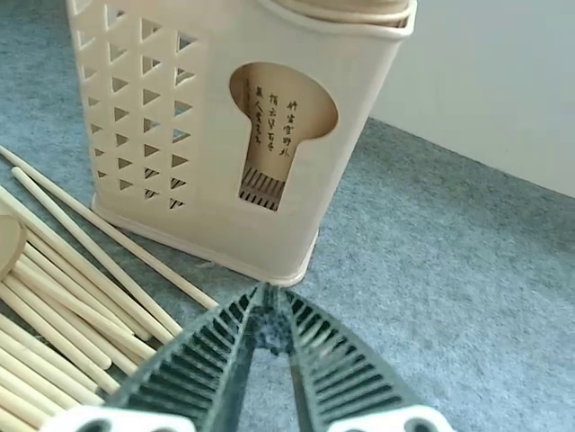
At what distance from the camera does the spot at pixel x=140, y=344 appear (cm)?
approx. 19.8 cm
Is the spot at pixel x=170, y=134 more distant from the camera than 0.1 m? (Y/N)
Y
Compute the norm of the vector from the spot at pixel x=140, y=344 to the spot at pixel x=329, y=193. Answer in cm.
approx. 11.9 cm
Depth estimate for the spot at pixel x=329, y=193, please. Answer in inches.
approx. 8.2 in
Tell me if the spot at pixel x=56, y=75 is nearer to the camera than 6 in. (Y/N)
N
